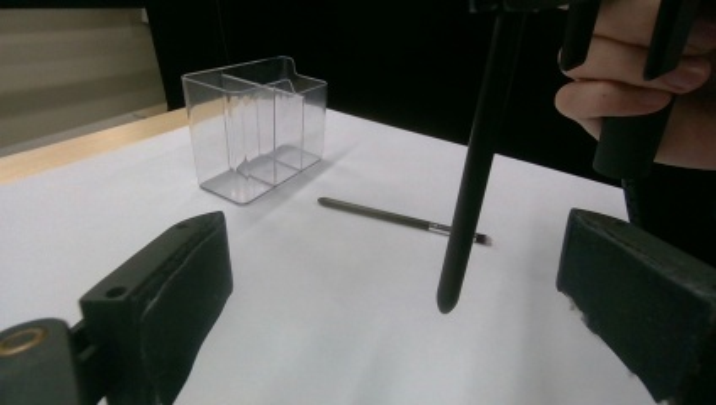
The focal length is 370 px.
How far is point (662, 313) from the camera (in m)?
0.066
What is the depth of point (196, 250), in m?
0.076
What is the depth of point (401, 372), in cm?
20.2
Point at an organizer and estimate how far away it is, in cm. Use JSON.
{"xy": [254, 103], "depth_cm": 28.5}
